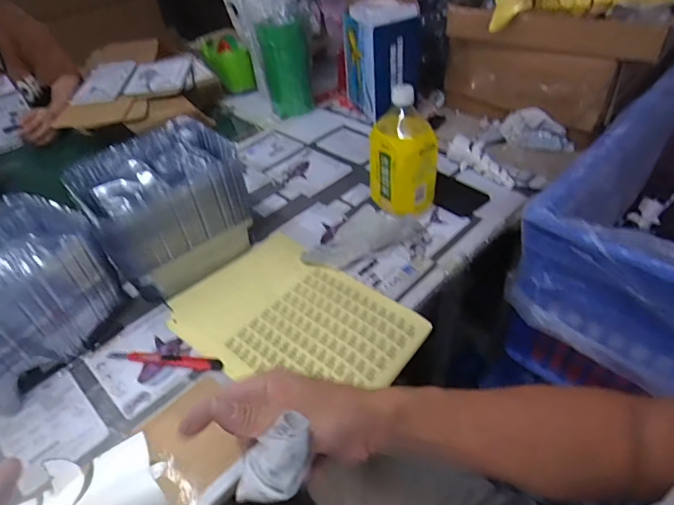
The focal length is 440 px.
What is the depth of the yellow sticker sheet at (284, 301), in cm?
58.6
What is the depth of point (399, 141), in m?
0.65
